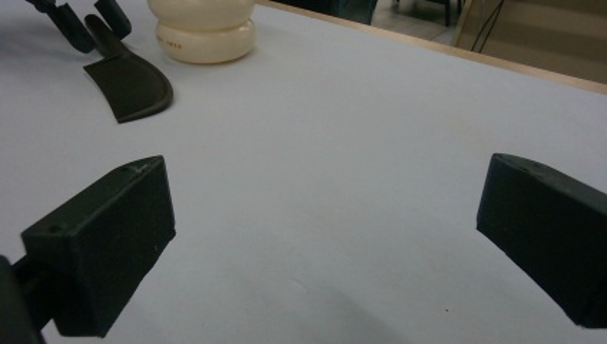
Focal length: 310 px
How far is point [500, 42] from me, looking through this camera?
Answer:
123.4cm
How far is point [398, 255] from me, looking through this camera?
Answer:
15.1cm
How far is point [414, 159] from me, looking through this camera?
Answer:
20.8cm
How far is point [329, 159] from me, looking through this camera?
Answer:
20.6cm
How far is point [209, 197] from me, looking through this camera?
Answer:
17.6cm
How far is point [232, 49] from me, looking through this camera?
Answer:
30.9cm
